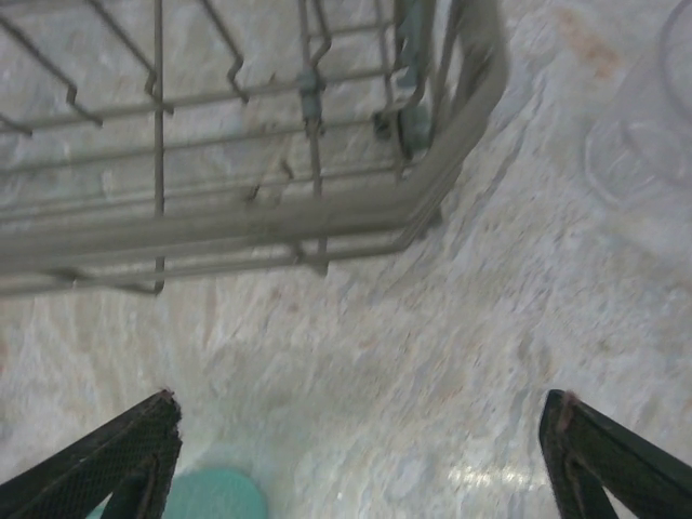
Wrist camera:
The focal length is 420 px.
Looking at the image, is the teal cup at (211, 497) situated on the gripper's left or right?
left

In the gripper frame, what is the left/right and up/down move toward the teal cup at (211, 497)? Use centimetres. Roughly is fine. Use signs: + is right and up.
(-8, -14)

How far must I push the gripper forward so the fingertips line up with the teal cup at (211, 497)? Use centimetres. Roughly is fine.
8

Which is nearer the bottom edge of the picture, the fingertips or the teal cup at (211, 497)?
the teal cup at (211, 497)

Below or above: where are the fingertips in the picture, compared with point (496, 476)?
above

